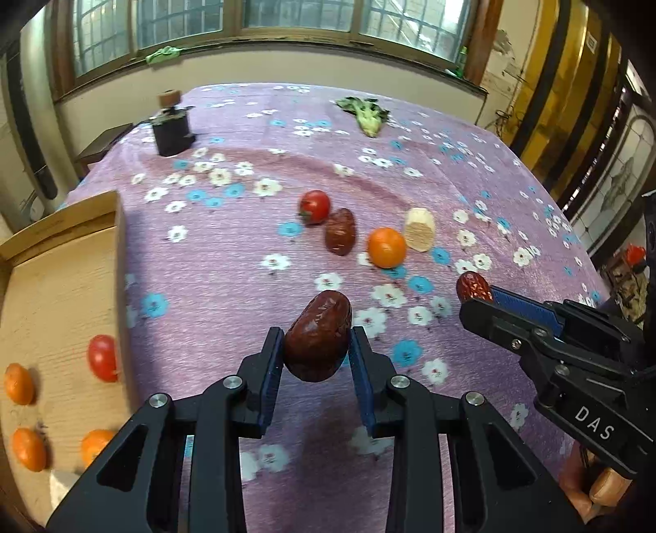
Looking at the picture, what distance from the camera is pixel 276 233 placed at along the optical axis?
21.5 cm

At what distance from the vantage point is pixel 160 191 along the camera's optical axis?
9.33 inches

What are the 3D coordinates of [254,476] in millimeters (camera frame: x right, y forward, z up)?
(-35, 105, -118)

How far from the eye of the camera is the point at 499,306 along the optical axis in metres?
0.104

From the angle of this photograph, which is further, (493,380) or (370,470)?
(493,380)

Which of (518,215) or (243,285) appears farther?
(518,215)

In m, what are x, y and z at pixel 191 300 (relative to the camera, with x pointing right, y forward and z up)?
(-0.091, 0.169, -0.023)

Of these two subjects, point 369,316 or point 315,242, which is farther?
point 315,242

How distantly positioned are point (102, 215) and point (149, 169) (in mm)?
105

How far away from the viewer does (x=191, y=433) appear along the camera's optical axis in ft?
0.206

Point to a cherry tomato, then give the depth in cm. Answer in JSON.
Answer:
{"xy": [314, 206], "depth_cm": 20.8}

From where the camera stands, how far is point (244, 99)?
0.439 m

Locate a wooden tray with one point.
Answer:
[57, 287]

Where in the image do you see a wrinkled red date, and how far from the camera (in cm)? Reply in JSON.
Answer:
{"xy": [319, 334], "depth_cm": 10.6}

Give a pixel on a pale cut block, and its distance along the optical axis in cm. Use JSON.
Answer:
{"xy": [418, 229], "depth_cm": 20.6}

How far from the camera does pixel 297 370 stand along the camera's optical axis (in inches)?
4.27

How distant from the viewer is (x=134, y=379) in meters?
0.121

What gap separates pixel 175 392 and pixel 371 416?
4.96 inches

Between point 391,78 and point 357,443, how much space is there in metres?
1.407

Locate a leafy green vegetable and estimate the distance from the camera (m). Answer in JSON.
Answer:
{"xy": [366, 112], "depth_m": 0.381}

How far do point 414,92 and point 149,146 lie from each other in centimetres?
128.1

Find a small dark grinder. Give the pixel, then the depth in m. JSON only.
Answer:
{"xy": [171, 124], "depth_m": 0.256}

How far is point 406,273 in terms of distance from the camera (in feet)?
0.669
